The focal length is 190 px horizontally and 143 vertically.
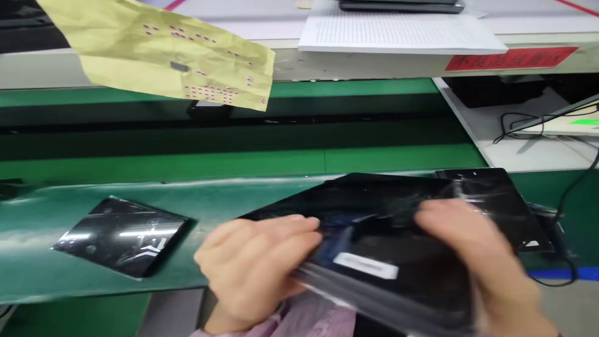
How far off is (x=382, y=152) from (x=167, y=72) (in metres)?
0.621

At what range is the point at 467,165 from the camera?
0.552 m

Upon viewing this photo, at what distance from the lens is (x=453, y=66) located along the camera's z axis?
0.197 metres

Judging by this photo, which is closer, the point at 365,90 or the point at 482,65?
the point at 482,65

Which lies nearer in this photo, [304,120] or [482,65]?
[482,65]

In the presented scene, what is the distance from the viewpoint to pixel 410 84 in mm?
757

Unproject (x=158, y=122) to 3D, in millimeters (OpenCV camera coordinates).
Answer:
(-567, -252, 893)

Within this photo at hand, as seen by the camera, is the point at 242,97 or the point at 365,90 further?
the point at 365,90

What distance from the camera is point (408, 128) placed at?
2.277 ft

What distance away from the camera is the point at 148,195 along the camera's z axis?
2.194 ft

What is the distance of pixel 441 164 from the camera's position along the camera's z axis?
56.6 centimetres

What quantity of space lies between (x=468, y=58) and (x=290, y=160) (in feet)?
1.892

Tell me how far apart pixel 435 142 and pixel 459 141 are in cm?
9.5

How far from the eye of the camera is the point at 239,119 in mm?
803

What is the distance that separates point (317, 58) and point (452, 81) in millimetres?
842

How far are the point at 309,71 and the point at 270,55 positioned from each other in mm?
51

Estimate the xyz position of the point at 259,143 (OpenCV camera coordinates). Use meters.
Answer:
(-0.153, -0.133, 0.801)

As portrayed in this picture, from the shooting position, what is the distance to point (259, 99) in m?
0.277

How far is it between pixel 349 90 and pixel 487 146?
0.570 m

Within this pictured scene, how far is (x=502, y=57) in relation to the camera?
18.1cm

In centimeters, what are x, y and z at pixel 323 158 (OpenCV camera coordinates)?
(8.6, -4.8, 67.9)
